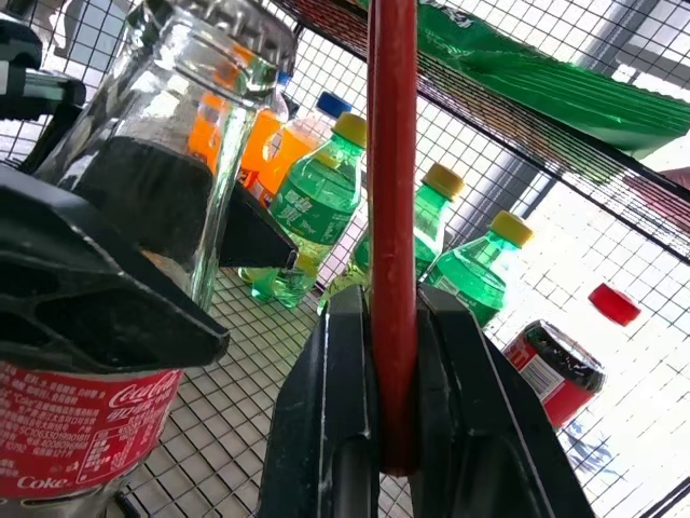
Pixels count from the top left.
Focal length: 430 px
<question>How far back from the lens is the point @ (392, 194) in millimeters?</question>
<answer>65 millimeters.</answer>
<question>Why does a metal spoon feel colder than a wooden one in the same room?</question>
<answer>Metal conducts heat away from your hand faster than wood does, so it feels colder even at the same temperature.</answer>
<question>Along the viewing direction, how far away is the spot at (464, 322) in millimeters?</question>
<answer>74 millimeters.</answer>
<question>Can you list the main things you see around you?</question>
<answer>I see a clear bottle with a red Coca-Cola label, green bottles with yellow caps, bottles of orange drink, a red and black can, a green packet, a red rod, black grippers and wire mesh shelving.</answer>
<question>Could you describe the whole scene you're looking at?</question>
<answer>I'm looking into a wire mesh rack stocked with drinks, with a shiny green packet on a shelf above. Black gripper fingers hold an upright red rod in the middle, and another black gripper is around a clear bottle on the left. The view is tilted, and the background is bright.</answer>
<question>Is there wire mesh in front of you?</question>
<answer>Yes, there is.</answer>
